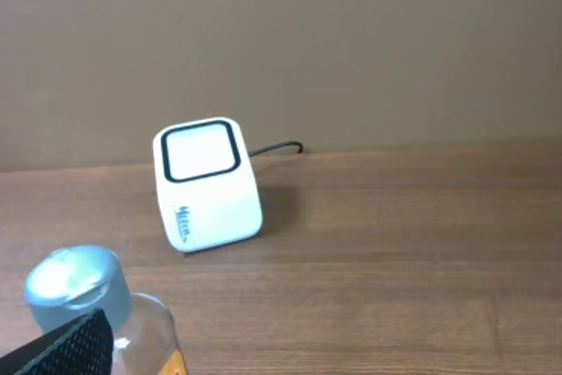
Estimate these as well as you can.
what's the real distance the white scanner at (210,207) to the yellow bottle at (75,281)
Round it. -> 28 centimetres
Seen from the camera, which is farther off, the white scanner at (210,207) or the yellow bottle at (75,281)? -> the white scanner
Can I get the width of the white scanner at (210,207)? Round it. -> 9 centimetres
